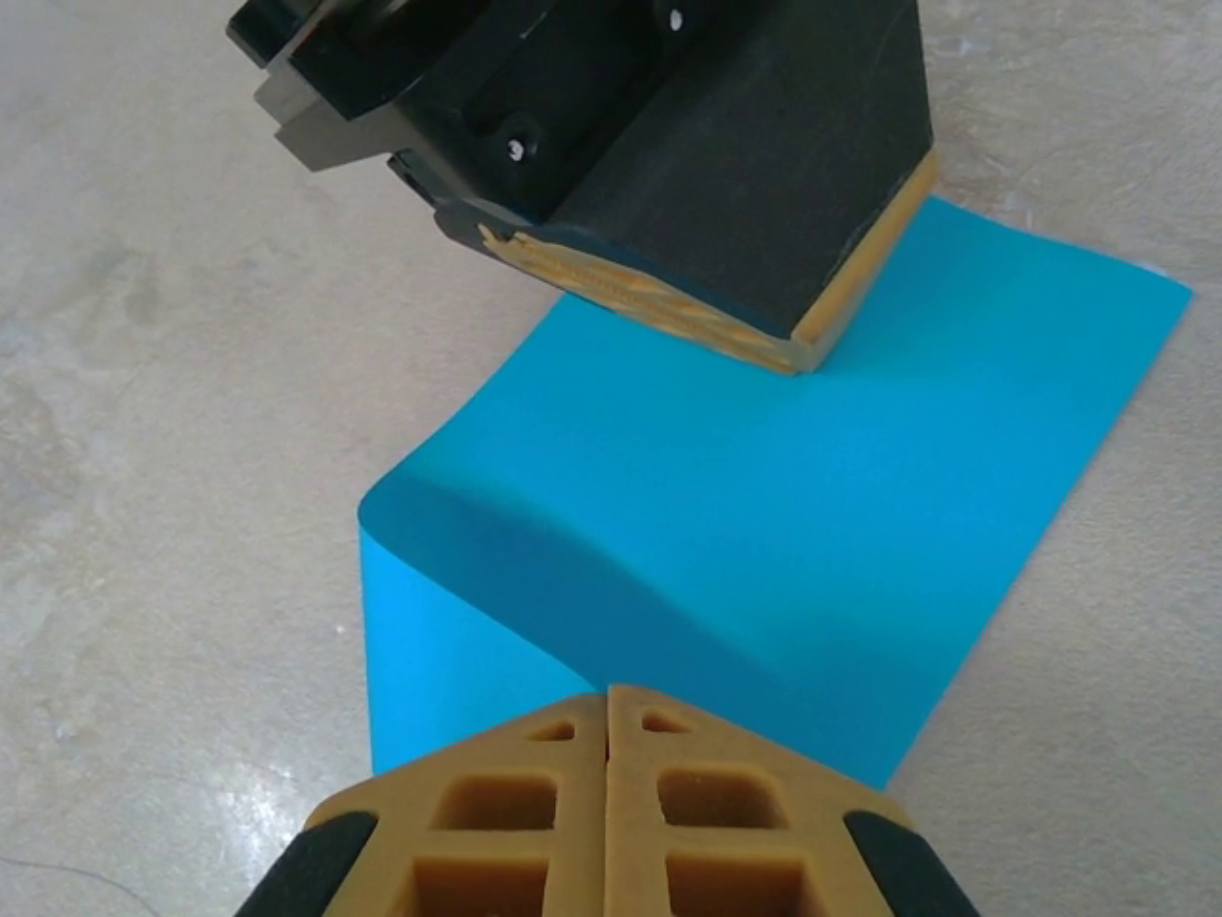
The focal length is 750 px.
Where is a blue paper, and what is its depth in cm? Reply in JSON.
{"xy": [711, 530], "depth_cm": 13.2}
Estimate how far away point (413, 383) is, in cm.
15.8
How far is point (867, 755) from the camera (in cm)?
11.6
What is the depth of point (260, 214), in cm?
18.4
